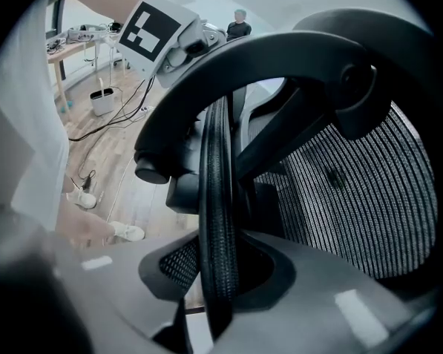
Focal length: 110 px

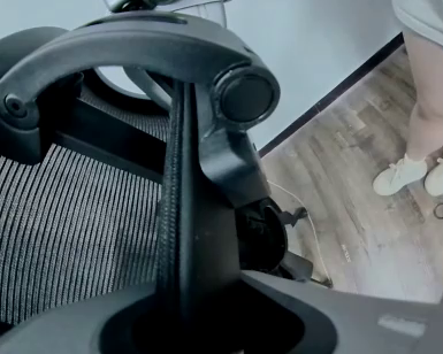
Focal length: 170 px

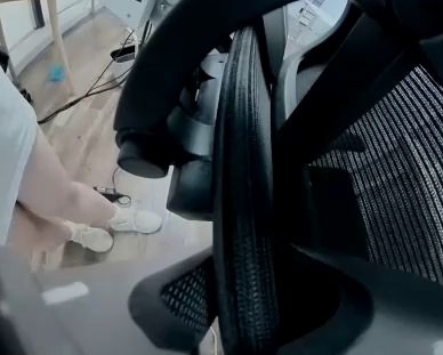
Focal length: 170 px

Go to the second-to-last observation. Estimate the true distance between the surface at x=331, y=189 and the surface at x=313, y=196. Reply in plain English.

Somewhere around 9.9 cm.

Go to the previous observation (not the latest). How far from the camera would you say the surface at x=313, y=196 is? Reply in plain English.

About 86.9 cm.

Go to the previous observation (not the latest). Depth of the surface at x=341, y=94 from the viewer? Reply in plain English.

The surface at x=341, y=94 sits about 86.7 cm away.

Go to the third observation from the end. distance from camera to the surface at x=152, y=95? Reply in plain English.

I'd estimate 121.6 cm.

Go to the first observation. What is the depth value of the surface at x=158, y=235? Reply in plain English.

Looks like 71.5 cm.

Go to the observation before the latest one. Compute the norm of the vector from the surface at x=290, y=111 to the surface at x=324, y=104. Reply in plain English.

They're about 20.6 cm apart.

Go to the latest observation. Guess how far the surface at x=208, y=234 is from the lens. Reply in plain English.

It's roughly 91.8 cm from the lens.

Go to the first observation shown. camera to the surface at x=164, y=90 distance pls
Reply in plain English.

About 137.7 cm.

